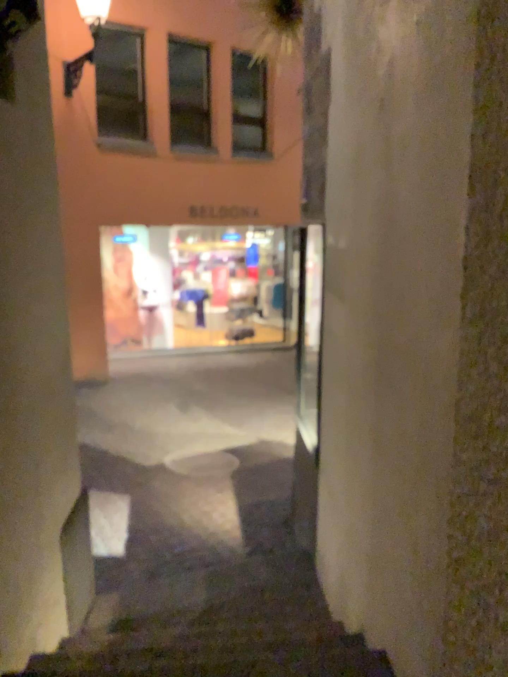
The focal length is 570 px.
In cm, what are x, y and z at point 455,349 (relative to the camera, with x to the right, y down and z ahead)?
(48, 4, 134)

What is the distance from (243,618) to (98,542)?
1225 mm

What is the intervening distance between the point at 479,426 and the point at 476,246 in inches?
14.6

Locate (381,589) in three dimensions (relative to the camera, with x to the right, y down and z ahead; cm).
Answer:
(45, 92, 202)

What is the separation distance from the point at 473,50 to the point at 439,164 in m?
0.28

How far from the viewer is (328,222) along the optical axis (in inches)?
108

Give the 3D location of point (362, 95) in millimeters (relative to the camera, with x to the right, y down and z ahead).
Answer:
(427, -919, 2217)

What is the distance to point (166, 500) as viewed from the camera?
15.0ft

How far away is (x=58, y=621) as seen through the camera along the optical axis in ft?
7.95

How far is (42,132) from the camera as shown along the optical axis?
233 cm

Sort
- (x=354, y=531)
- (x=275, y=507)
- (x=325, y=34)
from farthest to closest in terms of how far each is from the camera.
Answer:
1. (x=275, y=507)
2. (x=325, y=34)
3. (x=354, y=531)

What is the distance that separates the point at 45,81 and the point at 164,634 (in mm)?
2457

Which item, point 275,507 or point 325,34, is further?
point 275,507

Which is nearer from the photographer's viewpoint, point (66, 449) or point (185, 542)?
point (66, 449)

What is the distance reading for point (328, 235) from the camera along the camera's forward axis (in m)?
2.77

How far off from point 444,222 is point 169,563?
2.93 m

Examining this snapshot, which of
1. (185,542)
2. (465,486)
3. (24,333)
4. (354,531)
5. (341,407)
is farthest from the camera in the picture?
(185,542)

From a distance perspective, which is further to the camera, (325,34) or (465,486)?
(325,34)

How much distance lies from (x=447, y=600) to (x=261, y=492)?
140 inches

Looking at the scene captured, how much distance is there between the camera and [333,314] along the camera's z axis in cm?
282

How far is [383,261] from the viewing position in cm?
195

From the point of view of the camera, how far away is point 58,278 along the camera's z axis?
252cm

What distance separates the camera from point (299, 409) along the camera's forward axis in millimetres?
4121
